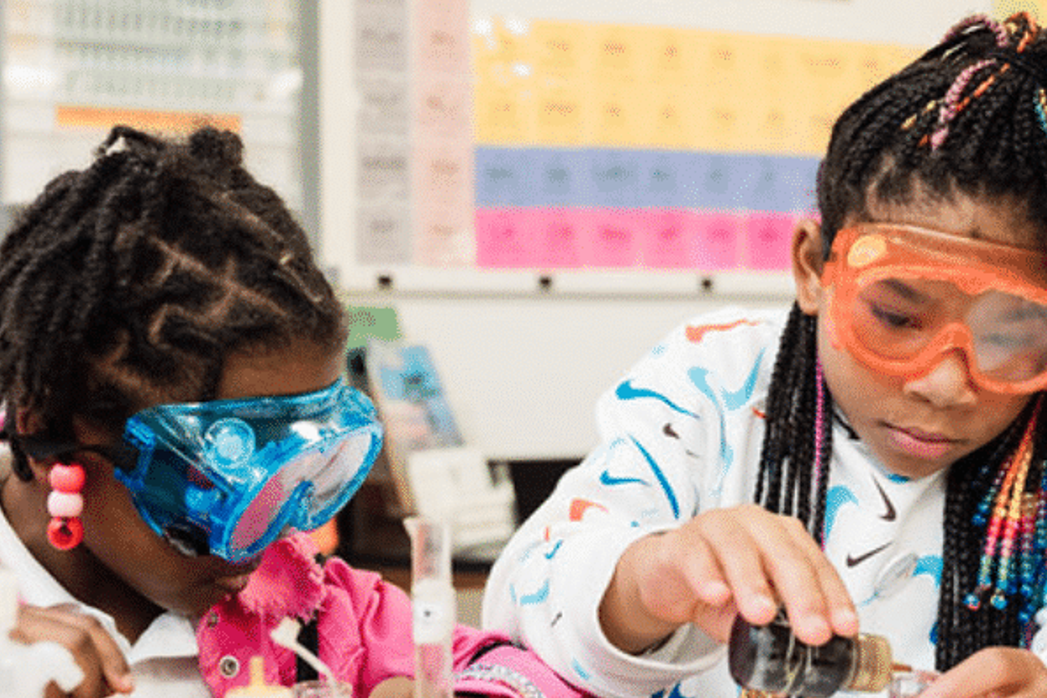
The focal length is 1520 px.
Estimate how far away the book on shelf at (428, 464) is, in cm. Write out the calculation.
Endpoints: (362, 353), (494, 558)
True size ~ 43.3 cm
Size in the image = sqrt((494 - 362)**2 + (558 - 353)**2) = 244 px
Distance = focal length * true size / size in the image = 1520 * 43.3 / 244 = 269.7 cm
